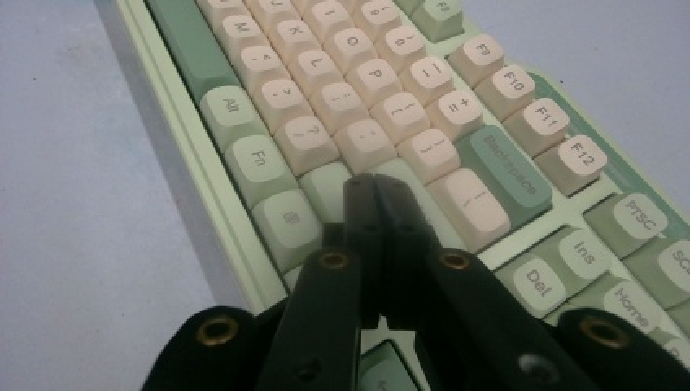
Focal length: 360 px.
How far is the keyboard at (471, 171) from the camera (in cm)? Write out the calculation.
Real size ≈ 18.2 cm
Endpoints: (173, 133), (663, 196)
Size in pixels = √((663 − 173)² + (196 − 133)²) = 494 px
Distance from the camera = focal length × real size / size in pixels = 360 × 18.2 / 494 = 13.3 cm
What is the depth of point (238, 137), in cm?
11.8
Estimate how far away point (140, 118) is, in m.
0.146
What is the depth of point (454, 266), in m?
0.070
